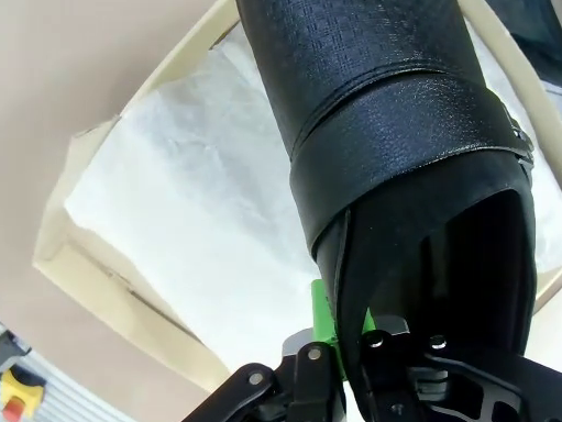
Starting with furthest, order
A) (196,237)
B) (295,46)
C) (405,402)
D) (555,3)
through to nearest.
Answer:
(555,3) > (196,237) > (295,46) > (405,402)

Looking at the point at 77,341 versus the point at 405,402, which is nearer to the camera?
the point at 405,402

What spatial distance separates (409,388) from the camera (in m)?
0.087

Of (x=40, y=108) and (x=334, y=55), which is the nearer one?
(x=334, y=55)

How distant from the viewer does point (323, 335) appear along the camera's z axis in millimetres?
122

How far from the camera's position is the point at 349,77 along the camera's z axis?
0.317 ft

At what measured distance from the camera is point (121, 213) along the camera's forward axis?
0.265 meters

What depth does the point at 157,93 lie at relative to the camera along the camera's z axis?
8.67 inches

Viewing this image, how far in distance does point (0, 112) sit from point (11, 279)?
190mm

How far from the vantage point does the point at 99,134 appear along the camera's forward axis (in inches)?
8.96

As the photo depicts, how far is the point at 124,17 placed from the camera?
0.293 meters

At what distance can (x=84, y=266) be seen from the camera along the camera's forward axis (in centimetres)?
37.0

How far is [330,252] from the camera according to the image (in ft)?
0.336

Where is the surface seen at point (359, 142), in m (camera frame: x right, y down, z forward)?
(0.019, -0.017, 0.093)

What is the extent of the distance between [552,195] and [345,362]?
0.276 meters

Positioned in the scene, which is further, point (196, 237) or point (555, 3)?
point (555, 3)

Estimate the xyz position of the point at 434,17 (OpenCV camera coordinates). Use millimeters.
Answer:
(45, -56, 100)

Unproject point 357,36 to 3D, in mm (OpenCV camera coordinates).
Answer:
(20, -46, 97)

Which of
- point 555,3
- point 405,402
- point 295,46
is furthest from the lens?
point 555,3

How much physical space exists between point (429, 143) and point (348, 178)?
0.021 meters

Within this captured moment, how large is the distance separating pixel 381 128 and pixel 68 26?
0.324 meters

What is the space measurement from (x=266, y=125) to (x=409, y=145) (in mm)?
187
